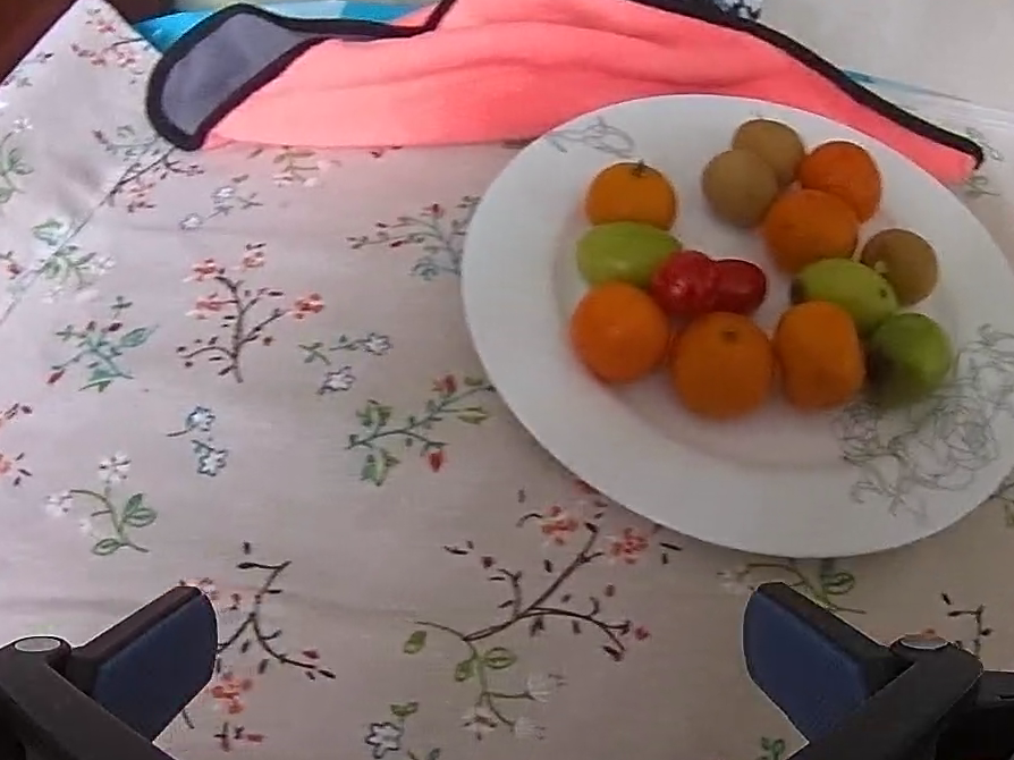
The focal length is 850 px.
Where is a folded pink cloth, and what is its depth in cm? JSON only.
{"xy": [549, 60], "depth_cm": 33.3}
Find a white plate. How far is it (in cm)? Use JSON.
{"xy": [753, 503], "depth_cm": 22.8}
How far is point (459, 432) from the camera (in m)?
0.25
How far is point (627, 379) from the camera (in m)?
0.25
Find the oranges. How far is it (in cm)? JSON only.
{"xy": [721, 363], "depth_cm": 23.7}
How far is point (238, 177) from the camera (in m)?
0.33
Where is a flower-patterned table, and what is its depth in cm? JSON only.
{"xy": [162, 378], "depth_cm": 26.8}
